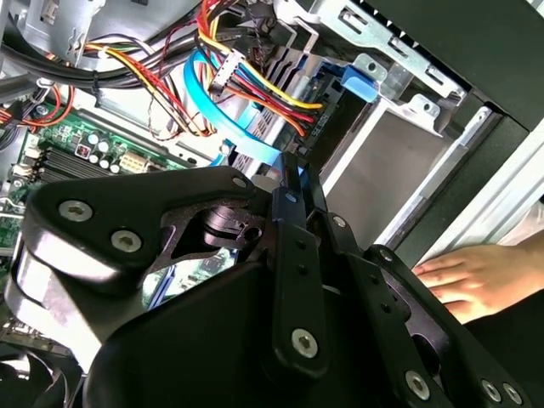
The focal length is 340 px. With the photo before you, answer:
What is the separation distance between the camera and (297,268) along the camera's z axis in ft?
0.278

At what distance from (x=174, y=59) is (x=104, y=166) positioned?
0.390 ft

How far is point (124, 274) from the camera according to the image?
0.067 metres

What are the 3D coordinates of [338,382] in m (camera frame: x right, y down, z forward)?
(0.014, 0.037, 0.068)

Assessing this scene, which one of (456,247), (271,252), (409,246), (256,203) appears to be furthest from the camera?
(456,247)

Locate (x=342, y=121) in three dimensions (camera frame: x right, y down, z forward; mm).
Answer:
(36, -40, 166)

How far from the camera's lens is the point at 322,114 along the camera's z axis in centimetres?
15.3

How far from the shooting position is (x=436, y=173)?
172mm

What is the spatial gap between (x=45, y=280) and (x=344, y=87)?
0.141 meters

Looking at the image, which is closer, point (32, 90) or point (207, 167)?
point (207, 167)

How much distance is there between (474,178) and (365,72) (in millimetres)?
77

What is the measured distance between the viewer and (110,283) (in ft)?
0.221

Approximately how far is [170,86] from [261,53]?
0.242 feet

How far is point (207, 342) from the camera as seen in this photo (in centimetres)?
6.5

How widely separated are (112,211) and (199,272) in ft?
0.984

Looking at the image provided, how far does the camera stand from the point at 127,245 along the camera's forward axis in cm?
7.0

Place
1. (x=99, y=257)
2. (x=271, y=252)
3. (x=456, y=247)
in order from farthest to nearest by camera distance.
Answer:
(x=456, y=247)
(x=271, y=252)
(x=99, y=257)

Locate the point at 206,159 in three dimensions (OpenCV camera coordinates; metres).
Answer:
(-0.060, -0.041, 0.318)

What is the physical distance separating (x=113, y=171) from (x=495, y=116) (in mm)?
276

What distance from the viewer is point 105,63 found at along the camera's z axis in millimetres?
238

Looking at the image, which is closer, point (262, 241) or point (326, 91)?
point (262, 241)

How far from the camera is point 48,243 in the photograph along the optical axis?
0.066 metres

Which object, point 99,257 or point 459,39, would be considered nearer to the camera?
point 99,257
